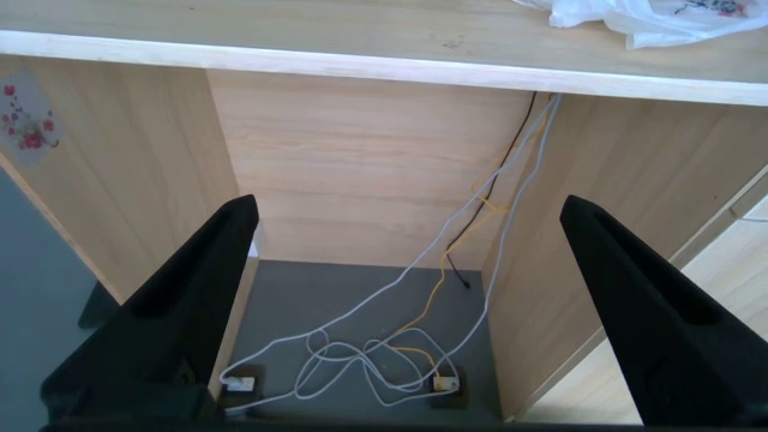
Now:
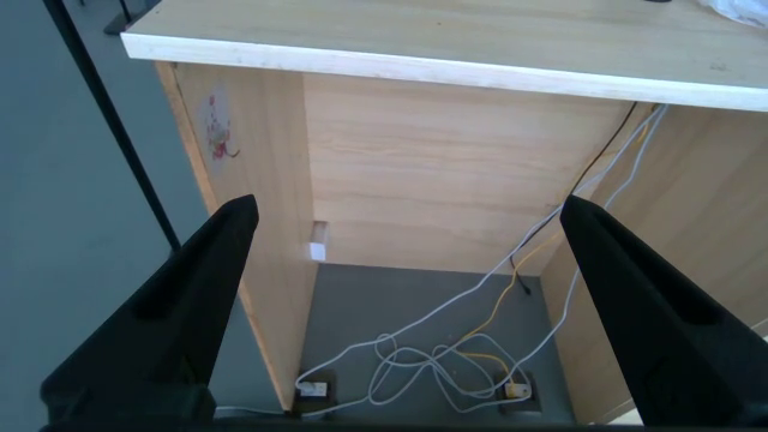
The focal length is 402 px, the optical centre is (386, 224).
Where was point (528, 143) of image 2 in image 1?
[439, 136]
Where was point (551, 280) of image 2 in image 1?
[487, 273]
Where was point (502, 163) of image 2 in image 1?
[418, 157]
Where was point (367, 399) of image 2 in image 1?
[293, 393]
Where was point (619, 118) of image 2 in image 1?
[524, 108]
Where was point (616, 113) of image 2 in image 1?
[519, 104]
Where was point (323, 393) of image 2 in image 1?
[250, 387]
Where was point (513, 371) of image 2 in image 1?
[439, 364]
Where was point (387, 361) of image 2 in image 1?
[316, 356]
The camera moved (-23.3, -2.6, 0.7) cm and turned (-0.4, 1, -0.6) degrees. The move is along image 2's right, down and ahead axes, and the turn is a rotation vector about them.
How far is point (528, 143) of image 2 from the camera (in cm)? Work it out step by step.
Same point in image 1: (439, 136)
Lens distortion: small
Corrected for the turn = (439, 136) rotated by (0.4, -1, 0.6) degrees = (433, 134)
Shift in x = 433 - 528 = -95 px
Pixels from centre = 433 - 386 = 47 px
Depth = (focal length * move right - pixels from centre * move ahead) / shift = (402 * (-23.3) - 47 * 0.7) / (-95) = (-9366.6 - 32.9) / (-95) = -9399.5 / (-95) = 98.9 cm
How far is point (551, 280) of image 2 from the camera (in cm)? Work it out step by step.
Same point in image 1: (487, 273)
Lens distortion: small
Corrected for the turn = (487, 273) rotated by (0.4, -1, 0.6) degrees = (479, 271)
Shift in x = 479 - 551 = -72 px
Pixels from centre = 479 - 386 = 93 px
Depth = (focal length * move right - pixels from centre * move ahead) / shift = (402 * (-23.3) - 93 * 0.7) / (-72) = (-9366.6 - 65.1) / (-72) = -9431.7 / (-72) = 131.0 cm
